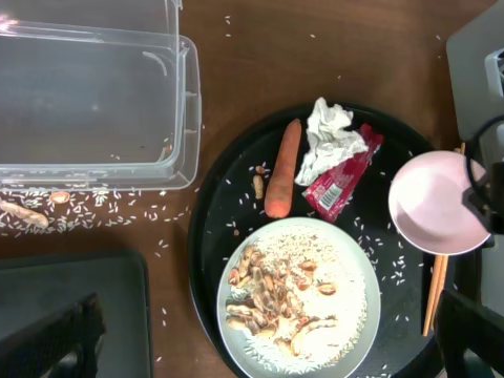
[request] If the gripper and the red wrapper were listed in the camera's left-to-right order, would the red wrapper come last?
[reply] Yes.
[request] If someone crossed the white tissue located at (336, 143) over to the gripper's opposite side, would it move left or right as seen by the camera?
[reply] Left.
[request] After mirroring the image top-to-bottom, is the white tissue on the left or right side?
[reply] Right.
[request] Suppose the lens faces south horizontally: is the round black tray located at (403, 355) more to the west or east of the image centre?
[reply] West.
